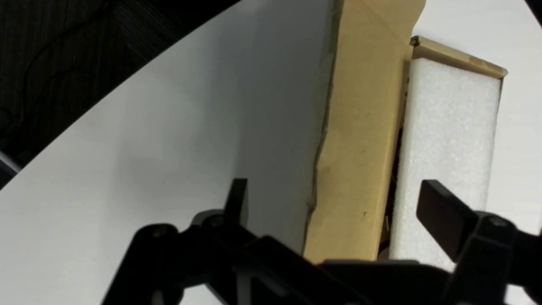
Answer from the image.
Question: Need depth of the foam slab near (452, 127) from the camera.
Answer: 27.7 centimetres.

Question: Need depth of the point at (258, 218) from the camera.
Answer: 29.8 centimetres.

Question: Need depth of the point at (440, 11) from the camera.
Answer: 33.2 centimetres.

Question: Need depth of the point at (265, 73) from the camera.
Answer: 28.9 centimetres.

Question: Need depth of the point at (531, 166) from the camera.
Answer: 41.2 centimetres.

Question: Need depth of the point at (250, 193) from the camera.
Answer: 29.3 centimetres.

